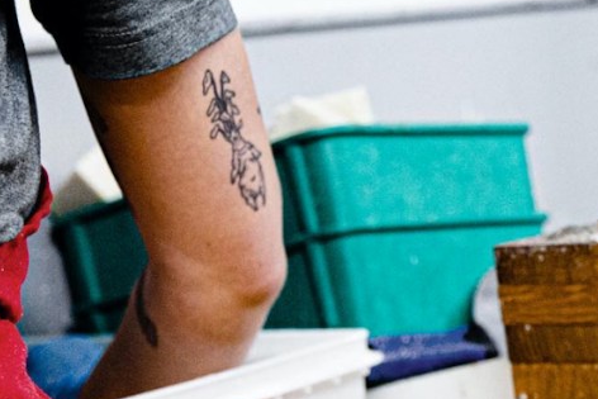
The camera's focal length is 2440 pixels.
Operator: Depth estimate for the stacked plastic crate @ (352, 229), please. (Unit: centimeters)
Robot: 166
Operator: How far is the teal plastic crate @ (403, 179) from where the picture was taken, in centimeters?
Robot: 170
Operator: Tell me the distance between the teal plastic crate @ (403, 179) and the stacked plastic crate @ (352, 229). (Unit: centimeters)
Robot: 6
